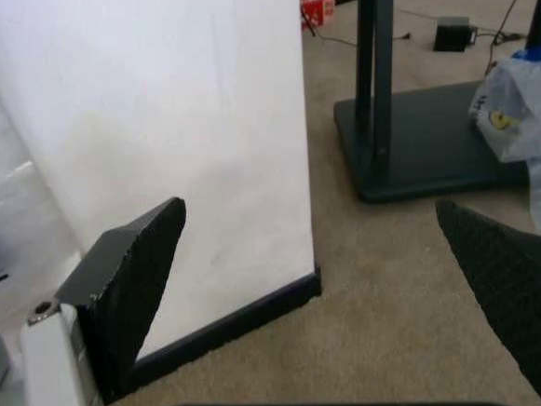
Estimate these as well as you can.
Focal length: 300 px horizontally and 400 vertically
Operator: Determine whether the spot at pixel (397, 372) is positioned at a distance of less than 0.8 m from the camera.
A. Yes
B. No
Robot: A.
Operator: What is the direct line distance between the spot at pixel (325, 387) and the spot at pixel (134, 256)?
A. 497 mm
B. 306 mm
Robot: A.
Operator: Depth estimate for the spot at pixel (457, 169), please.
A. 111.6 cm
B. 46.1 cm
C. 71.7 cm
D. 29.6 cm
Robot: C.
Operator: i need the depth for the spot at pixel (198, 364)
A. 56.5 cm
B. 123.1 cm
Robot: A.
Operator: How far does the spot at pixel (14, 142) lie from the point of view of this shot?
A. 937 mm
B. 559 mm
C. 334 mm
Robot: C.
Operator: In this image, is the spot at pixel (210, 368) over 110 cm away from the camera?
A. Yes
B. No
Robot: B.
